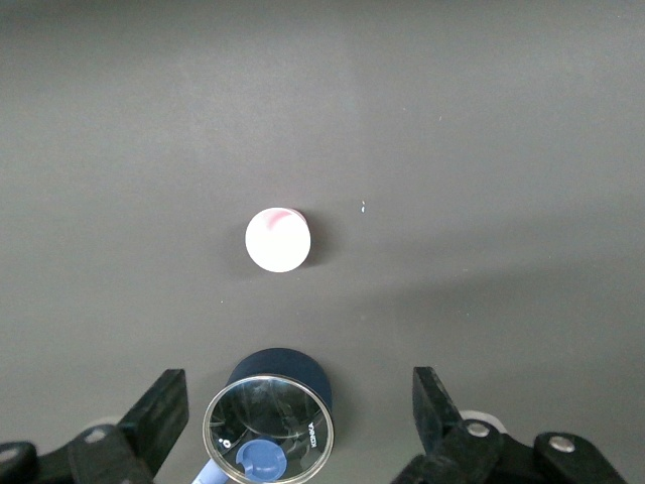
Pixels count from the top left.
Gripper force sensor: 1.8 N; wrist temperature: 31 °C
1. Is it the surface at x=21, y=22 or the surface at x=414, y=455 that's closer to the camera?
the surface at x=21, y=22
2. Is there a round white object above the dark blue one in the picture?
Yes, there is.
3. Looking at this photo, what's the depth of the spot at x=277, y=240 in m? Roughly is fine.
0.47 m
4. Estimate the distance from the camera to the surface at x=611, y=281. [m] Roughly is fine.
0.53 m
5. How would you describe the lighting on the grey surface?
Soft and uneven, with faint shadows
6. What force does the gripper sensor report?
The gripper force sensor reports 1.8 N.
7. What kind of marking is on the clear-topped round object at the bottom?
Lettering
